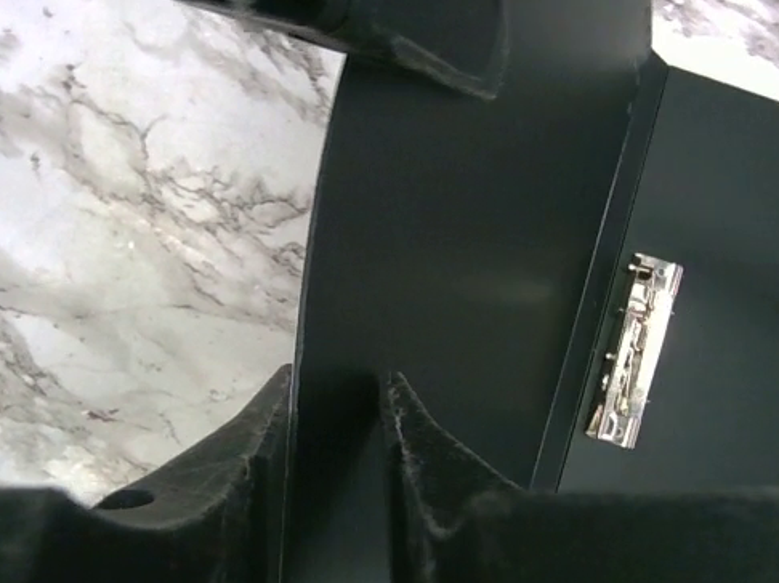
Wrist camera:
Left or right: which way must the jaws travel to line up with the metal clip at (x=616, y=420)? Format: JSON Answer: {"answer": "right"}
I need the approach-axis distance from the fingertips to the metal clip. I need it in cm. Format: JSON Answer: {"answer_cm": 9.1}
